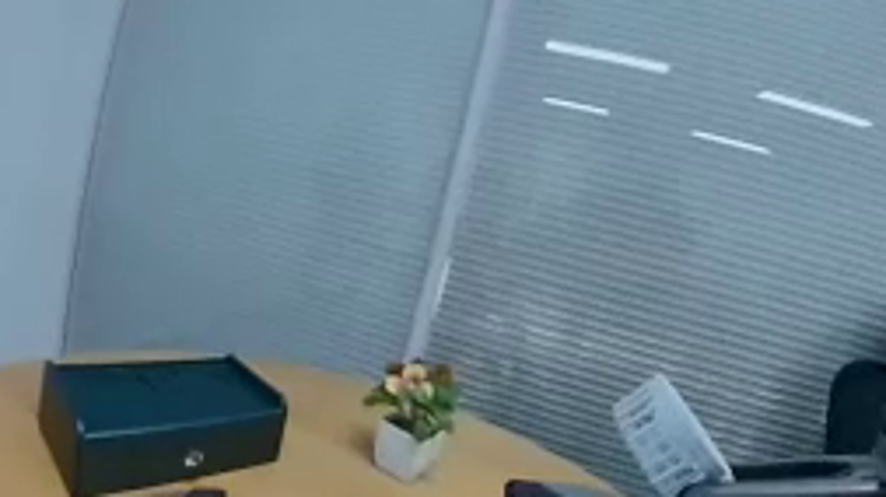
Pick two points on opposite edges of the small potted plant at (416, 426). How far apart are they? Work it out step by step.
Real size ≈ 13.3 cm
Opposite edges: (405, 366), (425, 469)
Size in pixels = √((425 − 405)² + (469 − 366)²) = 105 px
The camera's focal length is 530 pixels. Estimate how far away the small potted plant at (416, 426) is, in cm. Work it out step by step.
Distance from the camera = focal length × real size ÷ size in pixels = 530 × 13.3 ÷ 105 = 67.1 cm
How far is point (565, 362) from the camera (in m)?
1.100
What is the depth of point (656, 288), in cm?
104.5
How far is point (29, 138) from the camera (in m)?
1.452
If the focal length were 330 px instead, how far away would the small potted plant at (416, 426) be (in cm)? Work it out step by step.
Distance from the camera = focal length × real size ÷ size in pixels = 330 × 13.3 ÷ 105 = 41.8 cm
